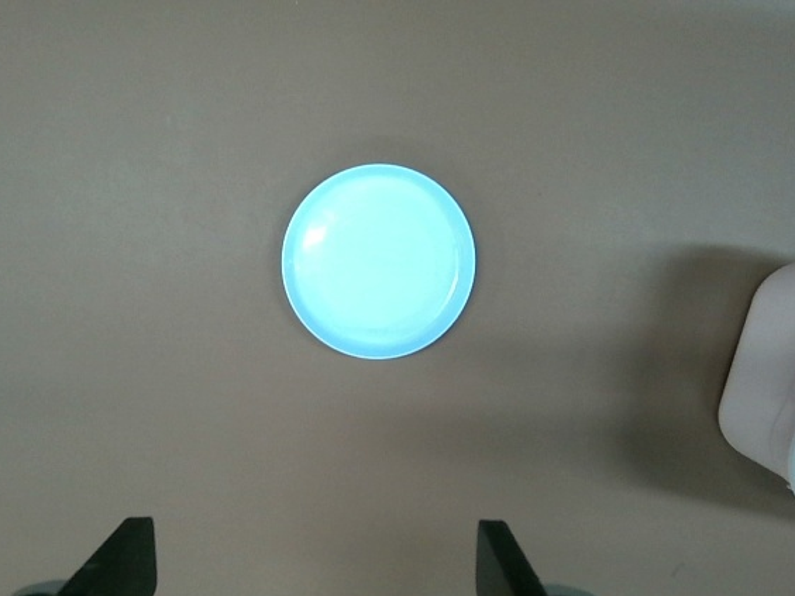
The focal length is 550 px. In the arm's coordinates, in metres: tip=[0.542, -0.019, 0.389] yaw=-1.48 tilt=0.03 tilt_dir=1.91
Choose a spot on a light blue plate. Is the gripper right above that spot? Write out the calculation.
Light blue plate: at (377, 259)
Where the gripper would land: (349, 368)
Offset right in the image ≈ 0.029 m
Offset up in the image ≈ 0.108 m
Image right, in the arm's axes = (cos(yaw), sin(yaw)) = (cos(-1.48), sin(-1.48)) = (0.091, -0.996)
Image up, in the arm's axes = (-sin(yaw), cos(yaw)) = (0.996, 0.091)
Move = offset right · image right + offset up · image up = 0.029 · (0.091, -0.996) + 0.108 · (0.996, 0.091) = (0.110, -0.019) m
New position = tip + move = (0.542, -0.019) + (0.110, -0.019) = (0.652, -0.038) m
Length of the move = √(0.110² + (-0.019)²) = 0.112 m
Lined up (within 0.02 m)? 0.112 ≥ 0.02, so no
